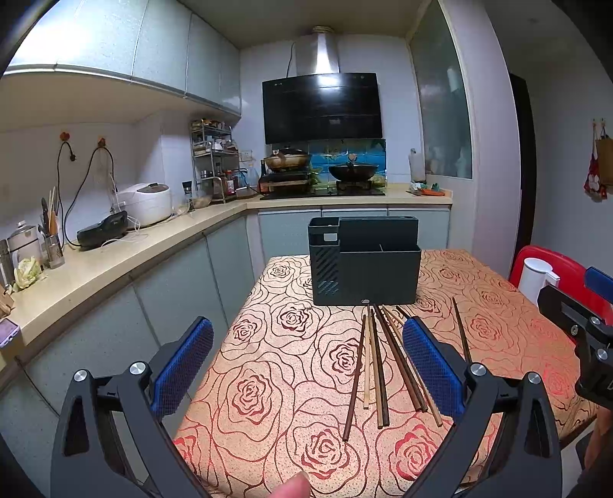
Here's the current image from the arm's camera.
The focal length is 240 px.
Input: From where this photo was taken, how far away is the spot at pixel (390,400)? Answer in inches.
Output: About 9.4 in from the camera.
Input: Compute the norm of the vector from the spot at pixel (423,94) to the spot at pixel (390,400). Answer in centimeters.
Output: Somewhere around 182.8 cm.
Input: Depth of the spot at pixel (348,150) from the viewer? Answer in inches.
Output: Somewhere near 64.1 in.
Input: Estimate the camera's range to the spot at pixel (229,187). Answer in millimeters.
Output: Depth: 1550 mm.
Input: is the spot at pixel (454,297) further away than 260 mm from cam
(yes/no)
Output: Yes
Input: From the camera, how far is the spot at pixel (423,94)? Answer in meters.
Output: Maybe 1.249 m.
